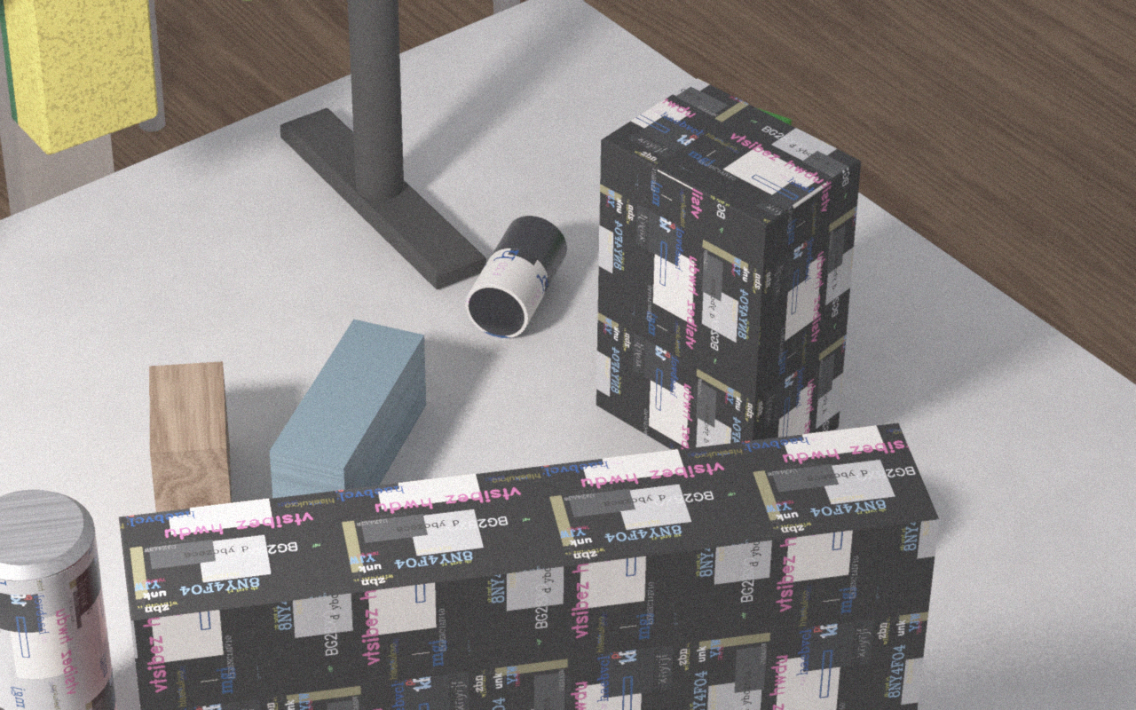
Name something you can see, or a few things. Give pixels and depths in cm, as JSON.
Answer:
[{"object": "block", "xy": [353, 414], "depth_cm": 141.1}]

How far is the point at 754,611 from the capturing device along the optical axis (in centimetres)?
114.7

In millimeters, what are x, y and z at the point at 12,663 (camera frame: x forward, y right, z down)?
(1230, -224, 124)

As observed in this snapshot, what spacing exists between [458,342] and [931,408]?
237mm

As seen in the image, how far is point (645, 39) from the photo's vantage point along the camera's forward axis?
11.161ft

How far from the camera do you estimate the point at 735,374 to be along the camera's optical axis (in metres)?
1.398

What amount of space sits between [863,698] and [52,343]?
0.516 metres

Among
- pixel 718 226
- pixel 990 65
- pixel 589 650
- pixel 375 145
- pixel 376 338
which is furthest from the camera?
pixel 990 65

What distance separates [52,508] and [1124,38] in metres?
2.374

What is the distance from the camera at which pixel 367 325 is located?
146.2 cm

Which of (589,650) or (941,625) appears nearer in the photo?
(589,650)

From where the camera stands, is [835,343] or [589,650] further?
[835,343]

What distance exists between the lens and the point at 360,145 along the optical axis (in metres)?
1.575

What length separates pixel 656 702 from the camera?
116.8 cm

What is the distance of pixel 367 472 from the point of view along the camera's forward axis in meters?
1.418

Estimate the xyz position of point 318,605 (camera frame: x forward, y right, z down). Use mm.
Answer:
(1102, -90, 91)

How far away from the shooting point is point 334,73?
334.5cm

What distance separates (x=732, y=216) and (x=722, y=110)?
75 millimetres
